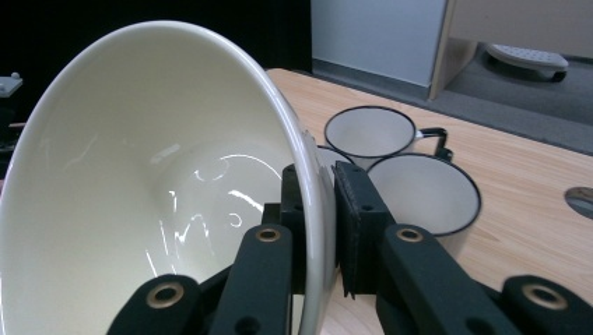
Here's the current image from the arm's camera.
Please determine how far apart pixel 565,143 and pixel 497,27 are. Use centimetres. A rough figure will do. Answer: Looks like 55 centimetres.
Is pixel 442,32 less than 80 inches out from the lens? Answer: yes
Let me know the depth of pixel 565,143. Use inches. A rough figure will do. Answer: That's 48 inches.
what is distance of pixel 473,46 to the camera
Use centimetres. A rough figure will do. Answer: 172 centimetres or so.
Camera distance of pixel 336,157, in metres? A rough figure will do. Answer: Pixel 336,157 sits about 0.28 metres away.
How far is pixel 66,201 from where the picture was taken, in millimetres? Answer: About 154 millimetres from the camera.
